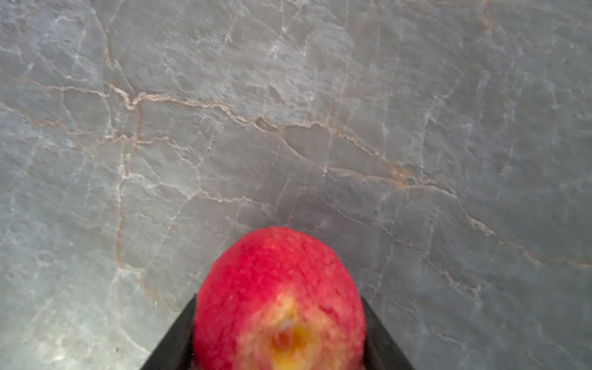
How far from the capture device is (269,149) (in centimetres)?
12.1

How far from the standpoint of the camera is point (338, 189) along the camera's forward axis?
12.5 cm

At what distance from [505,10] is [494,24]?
10mm

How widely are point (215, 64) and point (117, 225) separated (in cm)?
7.7

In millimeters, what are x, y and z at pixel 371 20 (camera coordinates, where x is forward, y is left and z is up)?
(131, -36, 76)

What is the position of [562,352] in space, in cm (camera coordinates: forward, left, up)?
(13.9, -11.7, -6.8)

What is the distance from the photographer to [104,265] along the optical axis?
0.353ft

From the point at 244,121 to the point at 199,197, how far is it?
1.43 inches

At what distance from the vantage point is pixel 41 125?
0.344 ft

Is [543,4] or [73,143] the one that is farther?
[543,4]

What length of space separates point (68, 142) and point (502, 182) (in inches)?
7.69

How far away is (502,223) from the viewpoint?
137mm

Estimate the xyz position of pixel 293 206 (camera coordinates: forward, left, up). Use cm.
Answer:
(12.1, 0.1, -0.8)

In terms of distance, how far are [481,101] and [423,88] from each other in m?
0.030

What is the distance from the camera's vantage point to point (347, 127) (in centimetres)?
12.7

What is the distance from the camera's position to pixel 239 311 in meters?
0.067

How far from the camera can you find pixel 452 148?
135mm

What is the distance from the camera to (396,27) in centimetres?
13.3

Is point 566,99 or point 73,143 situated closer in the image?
point 73,143

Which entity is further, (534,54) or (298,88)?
(534,54)

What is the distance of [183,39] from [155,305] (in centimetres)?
10.8
